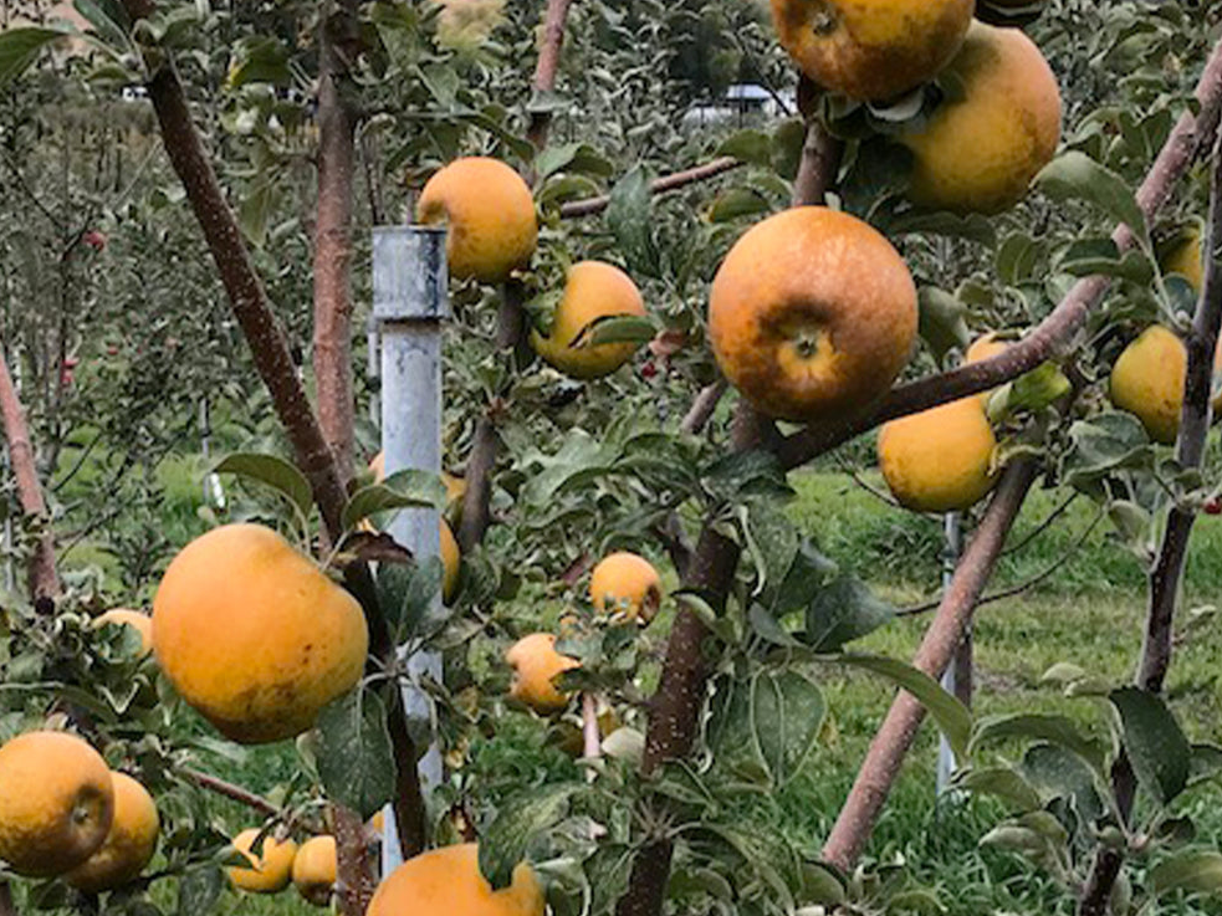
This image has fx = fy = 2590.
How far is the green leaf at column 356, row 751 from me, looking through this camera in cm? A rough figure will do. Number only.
94

